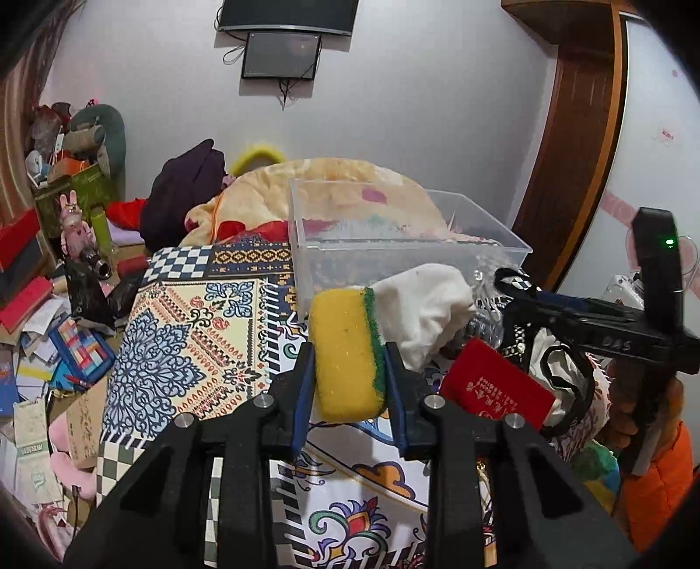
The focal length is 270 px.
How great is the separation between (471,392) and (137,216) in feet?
3.58

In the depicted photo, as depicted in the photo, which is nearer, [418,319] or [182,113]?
[418,319]

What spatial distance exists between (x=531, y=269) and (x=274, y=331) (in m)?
2.37

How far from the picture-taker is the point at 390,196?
347mm

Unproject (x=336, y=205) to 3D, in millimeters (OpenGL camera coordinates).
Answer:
(-19, 100, -335)

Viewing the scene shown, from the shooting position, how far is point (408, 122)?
147.4 cm

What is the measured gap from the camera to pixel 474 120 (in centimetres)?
152.8

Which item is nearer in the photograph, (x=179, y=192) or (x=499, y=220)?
(x=179, y=192)

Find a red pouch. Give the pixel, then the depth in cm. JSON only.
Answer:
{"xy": [497, 390], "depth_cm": 14.0}

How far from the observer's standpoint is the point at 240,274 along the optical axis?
27.4 cm

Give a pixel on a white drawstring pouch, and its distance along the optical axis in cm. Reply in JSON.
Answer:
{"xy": [427, 307], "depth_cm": 16.9}

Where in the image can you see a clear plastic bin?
(394, 245)

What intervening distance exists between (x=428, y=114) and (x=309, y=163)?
1.14 m

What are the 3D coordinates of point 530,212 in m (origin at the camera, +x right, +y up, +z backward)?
(1.568, 0.610, -1.911)

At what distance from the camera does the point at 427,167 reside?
5.605ft

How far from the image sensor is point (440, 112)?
1.46 m

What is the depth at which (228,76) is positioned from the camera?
40.71 inches

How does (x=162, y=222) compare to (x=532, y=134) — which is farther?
(x=532, y=134)

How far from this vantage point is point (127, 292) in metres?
0.48

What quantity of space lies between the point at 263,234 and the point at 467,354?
0.42m
